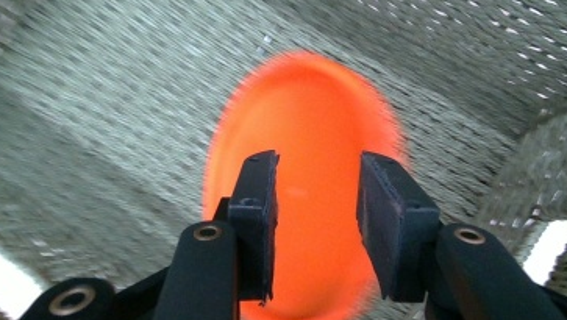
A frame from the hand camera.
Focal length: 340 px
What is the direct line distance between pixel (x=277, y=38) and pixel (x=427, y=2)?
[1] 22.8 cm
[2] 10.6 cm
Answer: 2
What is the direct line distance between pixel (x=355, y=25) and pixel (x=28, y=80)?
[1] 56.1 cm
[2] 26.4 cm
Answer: 2
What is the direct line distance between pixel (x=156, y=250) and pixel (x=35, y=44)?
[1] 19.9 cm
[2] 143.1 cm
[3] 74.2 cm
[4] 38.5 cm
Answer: 1
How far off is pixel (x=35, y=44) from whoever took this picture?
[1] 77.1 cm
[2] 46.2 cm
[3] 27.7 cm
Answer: 3
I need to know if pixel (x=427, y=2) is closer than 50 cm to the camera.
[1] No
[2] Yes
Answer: 2
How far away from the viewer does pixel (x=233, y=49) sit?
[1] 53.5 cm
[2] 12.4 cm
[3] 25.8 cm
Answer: 3
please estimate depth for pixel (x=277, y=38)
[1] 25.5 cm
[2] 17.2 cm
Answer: 1
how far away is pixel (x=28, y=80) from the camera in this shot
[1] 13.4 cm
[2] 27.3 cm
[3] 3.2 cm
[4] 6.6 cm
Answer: 2
